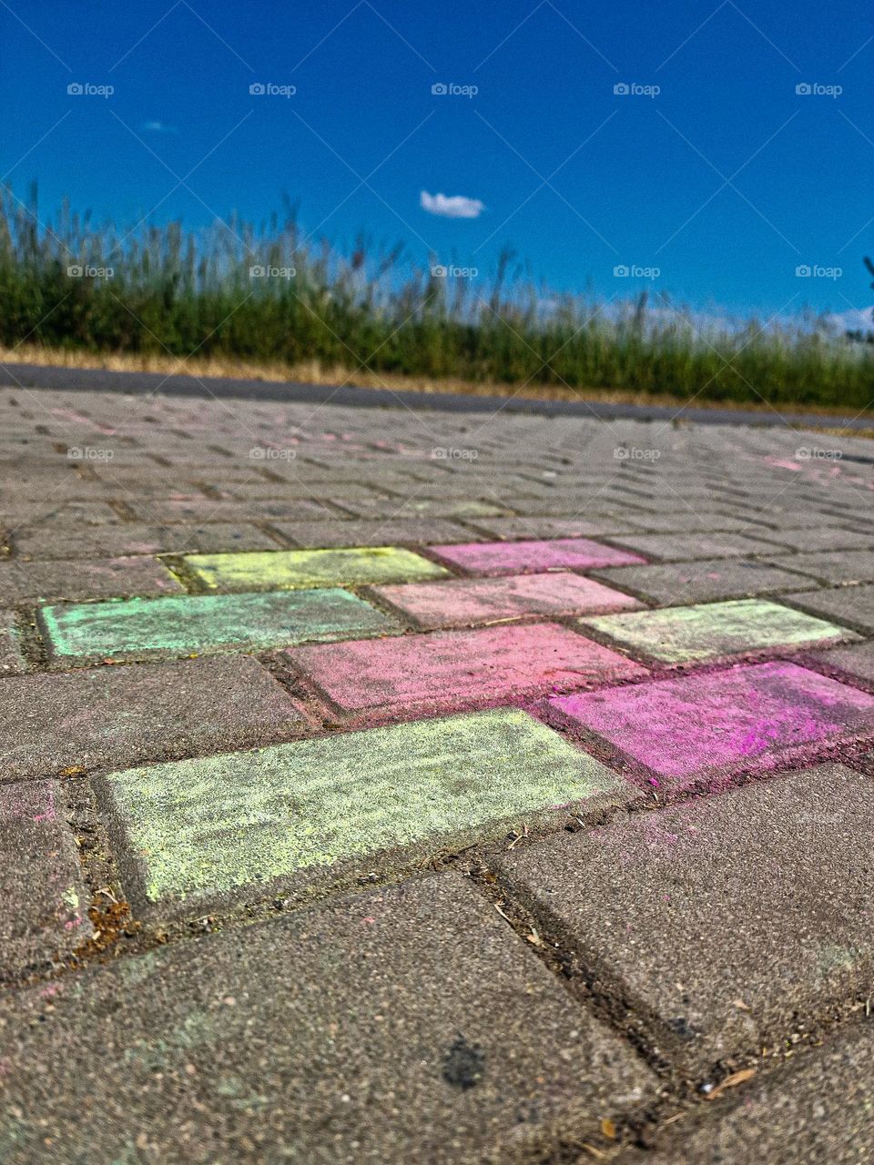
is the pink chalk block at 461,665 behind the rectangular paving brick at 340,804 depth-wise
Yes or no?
Yes
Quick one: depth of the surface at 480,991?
From where the picture was taken, the surface at 480,991 is about 19.4 in away.
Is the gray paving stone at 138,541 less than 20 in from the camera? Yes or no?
No
